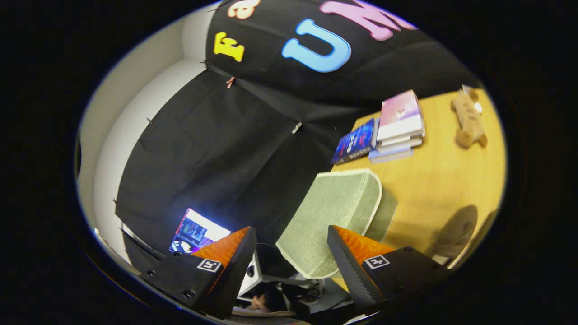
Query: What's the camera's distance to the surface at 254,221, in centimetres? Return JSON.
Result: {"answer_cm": 106}
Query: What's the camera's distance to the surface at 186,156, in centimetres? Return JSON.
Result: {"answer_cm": 93}
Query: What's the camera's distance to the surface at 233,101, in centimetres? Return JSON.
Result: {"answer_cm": 106}
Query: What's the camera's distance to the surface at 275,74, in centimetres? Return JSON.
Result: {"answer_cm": 79}
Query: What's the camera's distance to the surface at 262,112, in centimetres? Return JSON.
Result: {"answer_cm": 111}
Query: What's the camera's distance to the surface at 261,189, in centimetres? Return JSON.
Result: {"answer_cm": 108}
